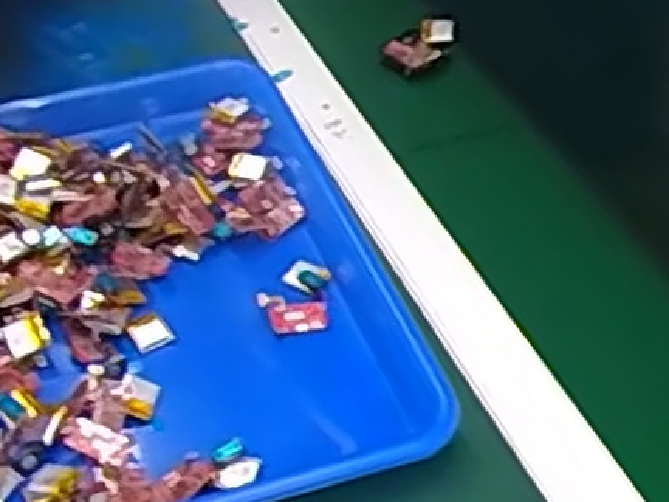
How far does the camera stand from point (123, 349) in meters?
0.597

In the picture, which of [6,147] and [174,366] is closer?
[174,366]

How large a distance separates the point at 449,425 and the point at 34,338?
211 millimetres

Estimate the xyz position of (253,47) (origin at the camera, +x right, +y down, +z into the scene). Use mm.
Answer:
(-56, -141, 806)

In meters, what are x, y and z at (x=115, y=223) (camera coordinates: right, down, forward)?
(-0.119, -0.015, 0.636)

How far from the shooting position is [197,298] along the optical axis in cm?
61.7

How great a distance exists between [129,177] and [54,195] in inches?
1.64

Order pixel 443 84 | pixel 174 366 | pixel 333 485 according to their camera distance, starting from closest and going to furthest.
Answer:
pixel 333 485 < pixel 174 366 < pixel 443 84

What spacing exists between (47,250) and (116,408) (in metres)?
0.111

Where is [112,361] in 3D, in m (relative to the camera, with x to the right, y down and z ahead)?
(-0.112, 0.056, 0.587)

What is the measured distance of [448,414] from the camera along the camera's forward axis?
0.536 m

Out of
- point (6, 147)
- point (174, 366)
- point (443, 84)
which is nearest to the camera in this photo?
point (174, 366)

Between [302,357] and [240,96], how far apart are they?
0.683ft

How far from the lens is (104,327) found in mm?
596

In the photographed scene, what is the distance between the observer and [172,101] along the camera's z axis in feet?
2.420

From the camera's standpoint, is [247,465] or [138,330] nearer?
[247,465]

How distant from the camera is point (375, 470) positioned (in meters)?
0.526

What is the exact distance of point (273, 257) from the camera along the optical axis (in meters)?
0.644

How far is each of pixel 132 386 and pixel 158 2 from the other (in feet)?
1.191

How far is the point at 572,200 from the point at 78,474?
0.510m

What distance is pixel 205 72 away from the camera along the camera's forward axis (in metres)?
0.731

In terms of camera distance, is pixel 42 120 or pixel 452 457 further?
pixel 42 120

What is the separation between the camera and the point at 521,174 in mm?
878
